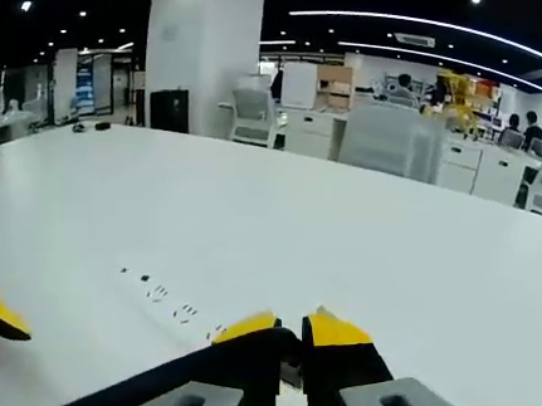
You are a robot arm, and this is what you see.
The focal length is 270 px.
Question: Kindly provide the distance between the point at x=496, y=177 and the point at x=167, y=113. Answer in metres.
Answer: 2.915 m

Question: Say the depth of the point at x=121, y=239. Answer in metres.
Answer: 0.337 m

Question: hey which is further back, the point at x=167, y=113 or the point at x=112, y=313
Answer: the point at x=167, y=113

Question: Work out how far the point at x=337, y=148 is from the point at x=408, y=272. Answer in metres.
Answer: 1.949 m

Question: Tell me the distance from the camera to the point at x=337, y=148. Answer in metres.
Answer: 2.135 m

Question: Quick one: how much further out is the point at x=496, y=177 than the point at x=196, y=289 (metres)?
Answer: 1.172 m

